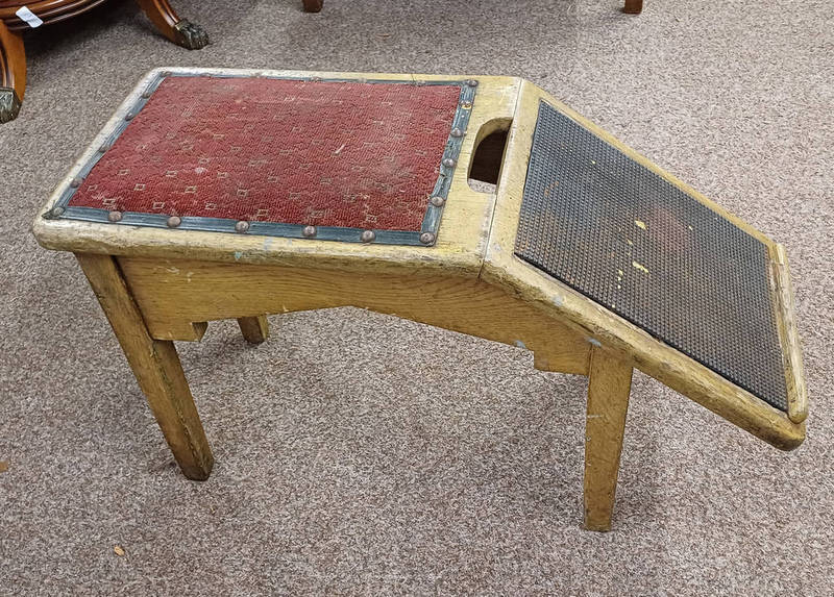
Q: How far from the camera would you say the spot at (472,257) is?
A: ~913 mm
Q: Looking at this photo, what's the depth of the patterned red fabric?
A: ~1003 mm
Q: I want to know how far the blue painted border trim is from the camera.
A: ~942 mm
Q: What's the spatial distance between the patterned red fabric at pixel (278,152) and the blue painted border trim at pixel (278,226)?
A: ~87 mm
Q: How far from the camera would you say the black rubber studded mat is?
A: ~1001 mm
Q: Camera-to-wooden shoe shine stool at pixel (425,241) range?
A: ~922 mm
